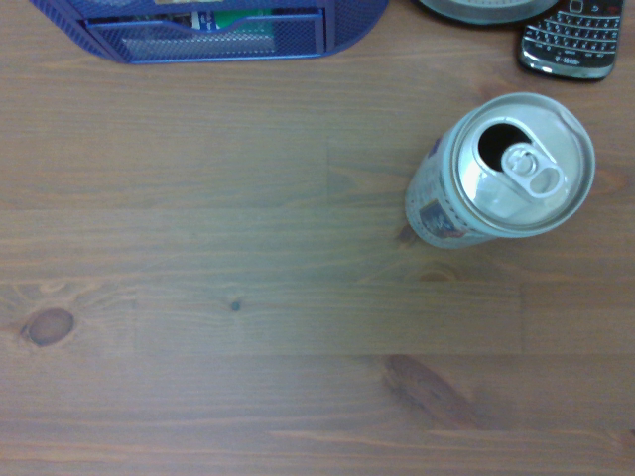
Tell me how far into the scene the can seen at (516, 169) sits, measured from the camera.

22.8 cm

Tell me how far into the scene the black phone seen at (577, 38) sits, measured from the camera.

36.8 cm

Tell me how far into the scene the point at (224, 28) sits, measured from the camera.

33.9 cm

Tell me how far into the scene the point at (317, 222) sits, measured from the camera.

37.9 cm

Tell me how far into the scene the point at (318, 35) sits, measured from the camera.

35.5 cm

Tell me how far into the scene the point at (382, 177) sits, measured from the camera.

38.0 cm

